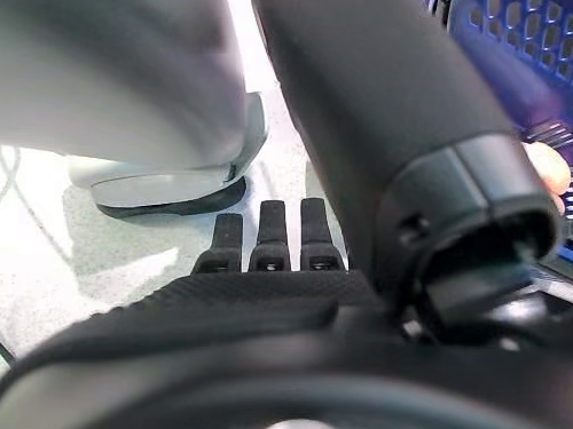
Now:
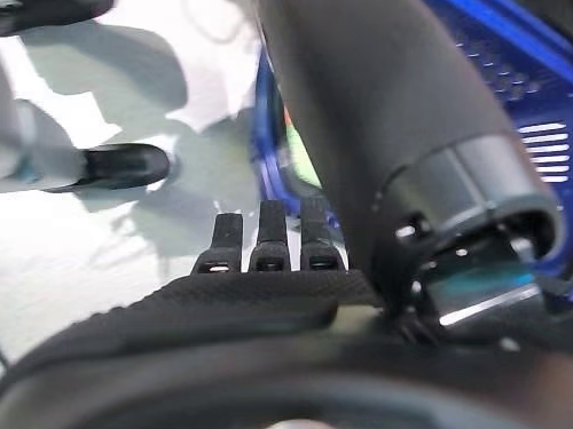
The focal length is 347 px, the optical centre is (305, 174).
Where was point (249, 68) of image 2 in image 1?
hidden
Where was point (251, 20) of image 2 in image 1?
hidden
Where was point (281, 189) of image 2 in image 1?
hidden
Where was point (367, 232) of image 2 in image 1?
on the gripper
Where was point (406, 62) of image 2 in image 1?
on the gripper
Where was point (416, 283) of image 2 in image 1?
on the gripper
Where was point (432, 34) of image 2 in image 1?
on the gripper
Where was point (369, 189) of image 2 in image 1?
on the gripper
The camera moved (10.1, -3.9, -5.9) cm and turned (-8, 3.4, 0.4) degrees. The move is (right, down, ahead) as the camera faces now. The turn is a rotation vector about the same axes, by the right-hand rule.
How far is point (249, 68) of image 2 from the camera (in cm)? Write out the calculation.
In image 1: hidden, so can't triangulate
Depth by eye ≈ 63.0 cm
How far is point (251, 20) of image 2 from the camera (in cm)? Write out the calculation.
In image 1: hidden, so can't triangulate
Depth by eye ≈ 63.6 cm
